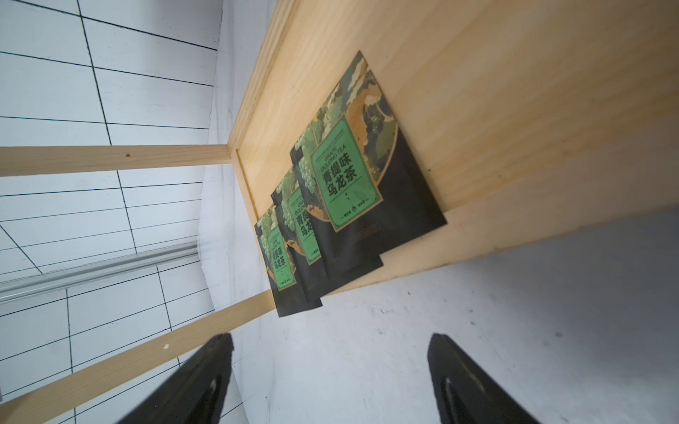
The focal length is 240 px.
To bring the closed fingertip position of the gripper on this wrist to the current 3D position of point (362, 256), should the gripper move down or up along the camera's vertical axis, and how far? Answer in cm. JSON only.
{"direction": "up", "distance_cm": 2.7}

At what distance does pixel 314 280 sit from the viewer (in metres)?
0.169

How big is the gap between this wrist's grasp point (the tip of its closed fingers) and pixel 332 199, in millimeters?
79

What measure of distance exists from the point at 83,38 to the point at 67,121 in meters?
0.118

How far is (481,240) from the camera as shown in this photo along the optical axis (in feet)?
0.348

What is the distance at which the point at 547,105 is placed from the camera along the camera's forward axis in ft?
0.273

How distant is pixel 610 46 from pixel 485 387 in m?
0.101

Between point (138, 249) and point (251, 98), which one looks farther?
point (138, 249)

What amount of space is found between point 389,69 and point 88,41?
14.44 inches

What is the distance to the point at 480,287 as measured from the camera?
11.2cm

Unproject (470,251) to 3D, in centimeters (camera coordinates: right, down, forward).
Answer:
(6.5, 1.7, 11.0)

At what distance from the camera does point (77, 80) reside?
0.970ft

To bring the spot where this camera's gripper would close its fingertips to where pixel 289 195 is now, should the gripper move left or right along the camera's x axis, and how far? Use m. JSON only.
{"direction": "left", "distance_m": 0.032}

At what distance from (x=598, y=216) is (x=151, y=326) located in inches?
29.57

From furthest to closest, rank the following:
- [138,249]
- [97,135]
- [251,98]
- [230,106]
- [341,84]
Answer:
[138,249], [97,135], [230,106], [251,98], [341,84]

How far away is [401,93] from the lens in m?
0.119

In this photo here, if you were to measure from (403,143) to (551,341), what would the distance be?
9.8cm

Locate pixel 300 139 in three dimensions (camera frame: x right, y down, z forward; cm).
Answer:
(-2.1, -4.9, 17.1)

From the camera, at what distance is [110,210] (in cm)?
47.0

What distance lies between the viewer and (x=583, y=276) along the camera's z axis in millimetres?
84

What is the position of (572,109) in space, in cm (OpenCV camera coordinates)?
(8.1, -3.2, 7.9)

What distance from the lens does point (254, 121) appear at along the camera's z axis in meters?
0.225

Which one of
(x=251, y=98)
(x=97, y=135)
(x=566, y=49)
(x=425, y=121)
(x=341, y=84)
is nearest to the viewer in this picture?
(x=566, y=49)

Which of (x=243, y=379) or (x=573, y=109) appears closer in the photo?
(x=573, y=109)

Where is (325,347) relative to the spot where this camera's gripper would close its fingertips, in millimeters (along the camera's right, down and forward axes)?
(-5, 70, 131)

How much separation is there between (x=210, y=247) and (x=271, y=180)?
41.0 cm

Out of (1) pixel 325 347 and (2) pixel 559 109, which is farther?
(1) pixel 325 347
